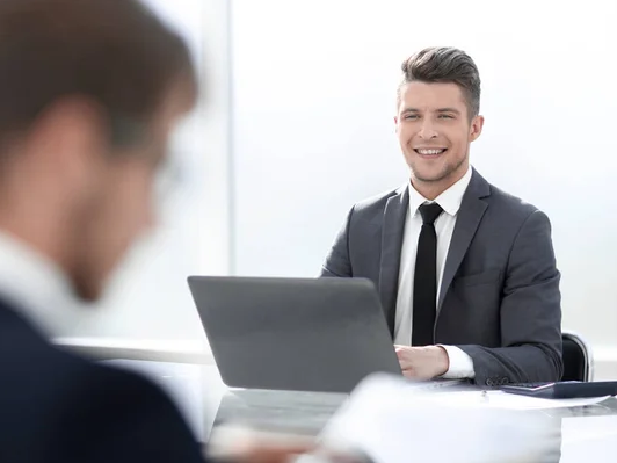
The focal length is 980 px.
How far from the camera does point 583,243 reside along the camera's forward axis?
4.82 meters

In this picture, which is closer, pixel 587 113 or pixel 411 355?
pixel 411 355

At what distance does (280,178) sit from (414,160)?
217 cm

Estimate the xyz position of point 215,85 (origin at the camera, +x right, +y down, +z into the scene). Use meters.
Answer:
(-0.08, -0.12, 0.80)

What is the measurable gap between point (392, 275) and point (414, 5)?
2364mm

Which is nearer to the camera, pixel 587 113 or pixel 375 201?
pixel 375 201

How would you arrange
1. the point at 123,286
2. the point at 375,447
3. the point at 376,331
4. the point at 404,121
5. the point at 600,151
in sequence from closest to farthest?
the point at 123,286
the point at 375,447
the point at 376,331
the point at 404,121
the point at 600,151

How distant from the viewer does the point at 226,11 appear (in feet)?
17.4

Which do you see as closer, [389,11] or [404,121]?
[404,121]

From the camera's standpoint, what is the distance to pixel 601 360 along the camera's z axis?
4652 mm

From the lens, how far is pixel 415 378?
2.45 m

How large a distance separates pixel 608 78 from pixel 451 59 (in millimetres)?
1928

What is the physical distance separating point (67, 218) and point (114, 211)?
0.13 ft

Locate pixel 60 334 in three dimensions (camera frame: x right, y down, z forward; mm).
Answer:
(-174, 73, 691)

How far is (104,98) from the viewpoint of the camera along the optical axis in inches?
28.2

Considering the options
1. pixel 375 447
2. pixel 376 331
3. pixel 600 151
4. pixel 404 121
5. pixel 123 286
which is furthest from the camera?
pixel 600 151

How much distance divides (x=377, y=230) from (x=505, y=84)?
2.01 metres

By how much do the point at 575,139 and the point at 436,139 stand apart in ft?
6.18

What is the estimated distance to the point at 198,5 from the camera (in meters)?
5.27

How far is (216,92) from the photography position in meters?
0.80

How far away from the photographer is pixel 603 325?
4.80 m

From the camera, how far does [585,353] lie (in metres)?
2.84

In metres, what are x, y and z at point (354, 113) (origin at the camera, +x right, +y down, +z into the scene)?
(0.24, -0.61, 5.10)
